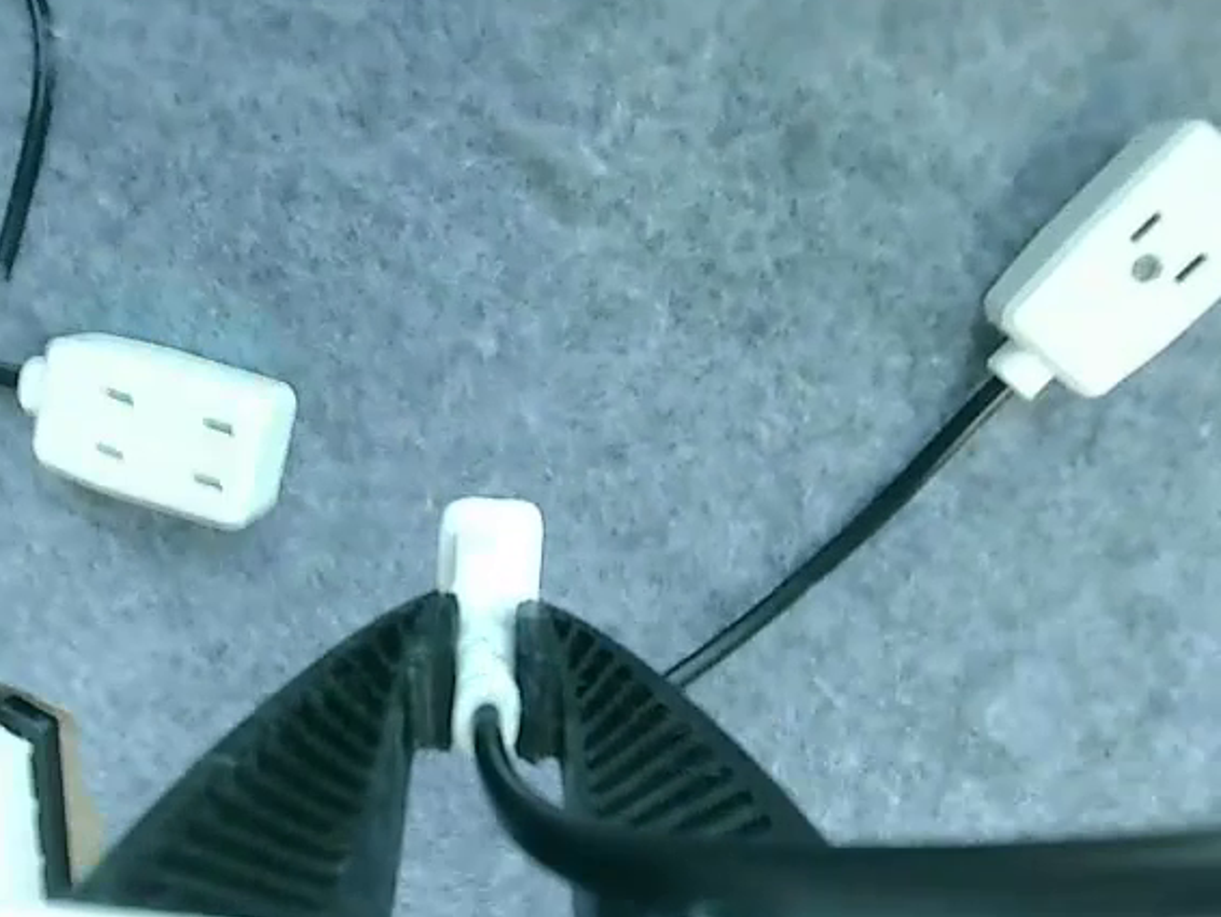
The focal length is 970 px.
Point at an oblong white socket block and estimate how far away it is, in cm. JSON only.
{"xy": [165, 426], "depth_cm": 20.1}
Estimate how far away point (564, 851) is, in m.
0.086
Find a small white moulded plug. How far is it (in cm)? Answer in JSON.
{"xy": [490, 546], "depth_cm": 14.0}
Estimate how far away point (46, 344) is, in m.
0.218
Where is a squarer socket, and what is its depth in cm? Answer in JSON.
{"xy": [1116, 257], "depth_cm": 18.5}
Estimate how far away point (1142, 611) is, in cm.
21.9
